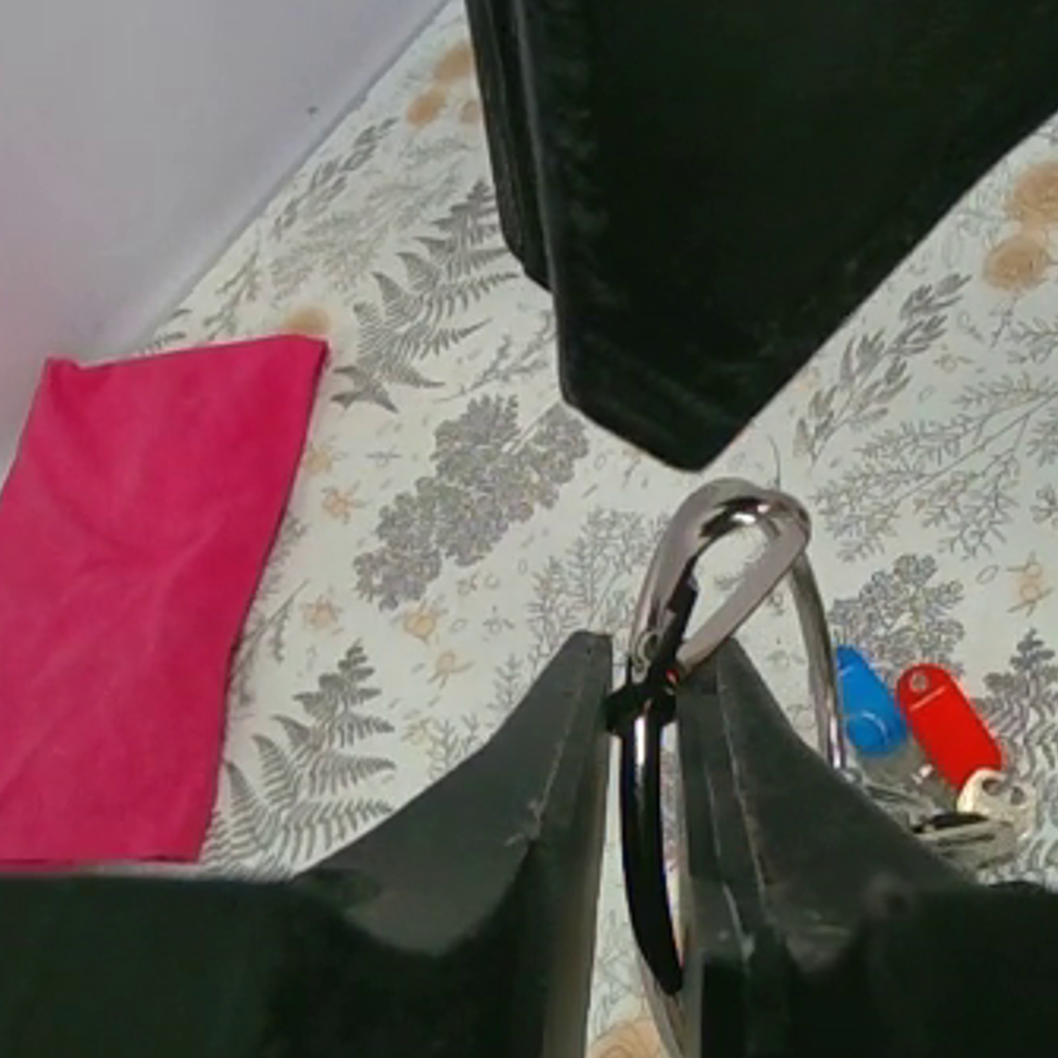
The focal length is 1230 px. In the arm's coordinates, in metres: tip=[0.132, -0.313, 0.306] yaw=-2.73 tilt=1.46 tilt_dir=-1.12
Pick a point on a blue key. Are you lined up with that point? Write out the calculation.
Blue key: at (873, 721)
Where the gripper would land if lowered vertically: (976, 1055)
Gap right in the picture ≈ -0.020 m
Gap up in the picture ≈ 0.111 m
Picture right, in the arm's axes = (cos(yaw), sin(yaw)) = (cos(-2.73), sin(-2.73)) = (-0.916, -0.400)
Picture up, in the arm's axes = (-sin(yaw), cos(yaw)) = (0.400, -0.916)
Move = gap right * picture right + gap up * picture up = -0.020 * (-0.916, -0.400) + 0.111 * (0.400, -0.916) = (0.063, -0.094) m
Goal = tip + move = (0.132, -0.313) + (0.063, -0.094) = (0.195, -0.407) m
Length of the move = sqrt(0.063^2 + (-0.094)^2) = 0.113 m
Lined up (within 0.02 m)? 0.113 >= 0.02, so no
